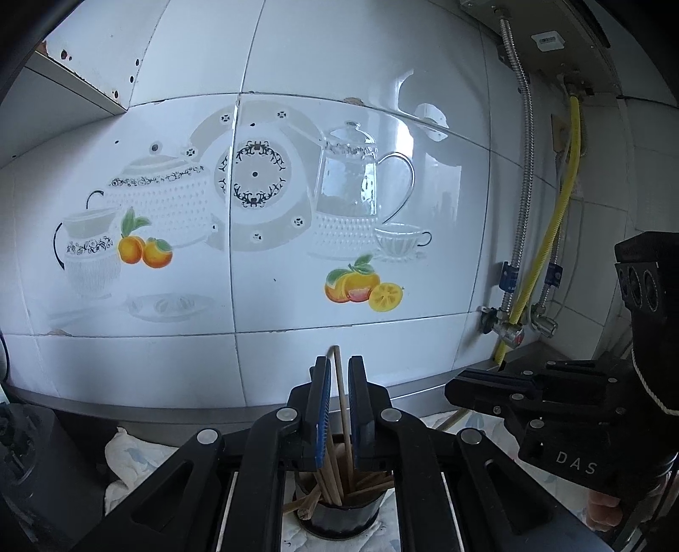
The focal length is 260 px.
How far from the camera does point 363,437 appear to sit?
0.071m

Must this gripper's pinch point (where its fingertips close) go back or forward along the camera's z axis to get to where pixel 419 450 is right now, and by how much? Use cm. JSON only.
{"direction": "back", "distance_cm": 7.0}

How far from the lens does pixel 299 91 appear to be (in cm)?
19.7

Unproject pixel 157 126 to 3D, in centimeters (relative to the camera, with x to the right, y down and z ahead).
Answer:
(-17.4, -16.1, 16.3)

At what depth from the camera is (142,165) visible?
0.564ft

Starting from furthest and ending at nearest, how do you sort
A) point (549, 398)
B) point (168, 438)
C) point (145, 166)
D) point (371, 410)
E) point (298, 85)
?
point (168, 438)
point (298, 85)
point (145, 166)
point (549, 398)
point (371, 410)

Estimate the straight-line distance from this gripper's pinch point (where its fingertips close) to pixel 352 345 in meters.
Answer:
0.188

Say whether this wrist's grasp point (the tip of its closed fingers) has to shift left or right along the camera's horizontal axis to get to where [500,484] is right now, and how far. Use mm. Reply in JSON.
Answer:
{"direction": "right", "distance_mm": 43}

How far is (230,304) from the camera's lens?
25.0cm

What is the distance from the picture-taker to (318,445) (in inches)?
2.84

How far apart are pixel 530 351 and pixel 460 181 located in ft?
1.388

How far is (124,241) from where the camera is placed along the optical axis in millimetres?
190

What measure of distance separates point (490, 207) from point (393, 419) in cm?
35.7

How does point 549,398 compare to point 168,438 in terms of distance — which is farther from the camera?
point 168,438

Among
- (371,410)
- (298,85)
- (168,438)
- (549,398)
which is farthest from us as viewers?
(168,438)

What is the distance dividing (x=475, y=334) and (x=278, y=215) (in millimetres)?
356

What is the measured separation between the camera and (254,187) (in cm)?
22.0

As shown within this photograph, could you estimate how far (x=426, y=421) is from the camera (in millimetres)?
370

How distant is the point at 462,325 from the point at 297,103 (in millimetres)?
371

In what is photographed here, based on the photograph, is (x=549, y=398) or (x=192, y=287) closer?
(x=549, y=398)

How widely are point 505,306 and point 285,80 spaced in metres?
0.420

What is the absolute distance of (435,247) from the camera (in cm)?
30.9

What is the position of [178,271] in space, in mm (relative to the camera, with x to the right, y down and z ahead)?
(-159, -23, 221)

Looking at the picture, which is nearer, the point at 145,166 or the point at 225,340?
the point at 145,166

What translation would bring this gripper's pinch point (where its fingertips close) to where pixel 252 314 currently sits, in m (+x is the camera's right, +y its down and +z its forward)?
(-0.091, -0.015, 0.131)

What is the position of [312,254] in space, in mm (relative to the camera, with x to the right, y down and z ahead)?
(-28, -42, 262)

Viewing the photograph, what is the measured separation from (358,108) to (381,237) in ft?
0.478
